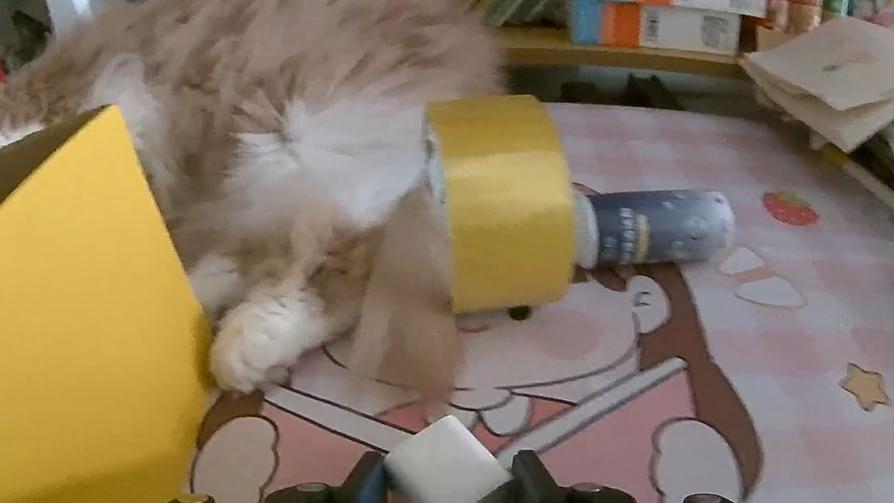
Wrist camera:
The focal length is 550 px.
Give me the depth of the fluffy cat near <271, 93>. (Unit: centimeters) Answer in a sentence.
From the viewpoint of this photo, the fluffy cat near <271, 93> is 23.8 cm away.
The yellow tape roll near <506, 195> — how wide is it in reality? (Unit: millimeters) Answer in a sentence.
The yellow tape roll near <506, 195> measures 43 mm across.
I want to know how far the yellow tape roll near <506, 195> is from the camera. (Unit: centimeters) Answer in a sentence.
Seen from the camera, the yellow tape roll near <506, 195> lies at a depth of 17.5 cm.
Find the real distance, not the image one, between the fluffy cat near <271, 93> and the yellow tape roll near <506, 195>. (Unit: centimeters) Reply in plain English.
Straight-line distance, the fluffy cat near <271, 93> to the yellow tape roll near <506, 195>: 14.4 cm.
